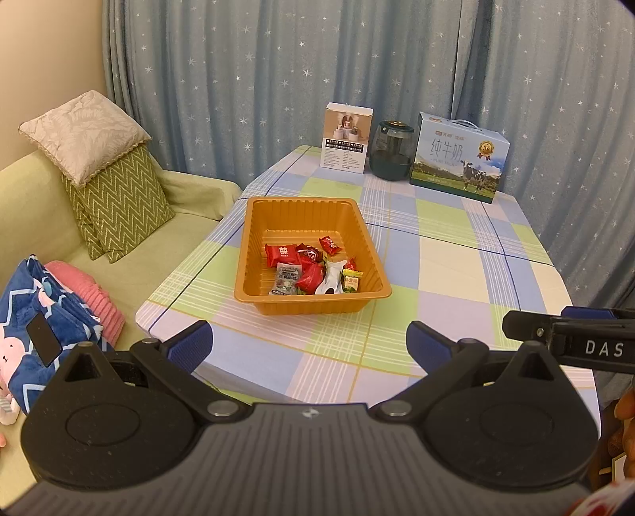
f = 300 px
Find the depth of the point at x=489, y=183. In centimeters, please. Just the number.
75.3
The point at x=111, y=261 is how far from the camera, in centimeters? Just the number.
96.3
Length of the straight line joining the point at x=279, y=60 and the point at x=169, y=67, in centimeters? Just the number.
54.4
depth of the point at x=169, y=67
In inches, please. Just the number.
40.3
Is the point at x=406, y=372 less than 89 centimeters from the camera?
yes
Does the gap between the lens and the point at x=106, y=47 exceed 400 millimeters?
yes
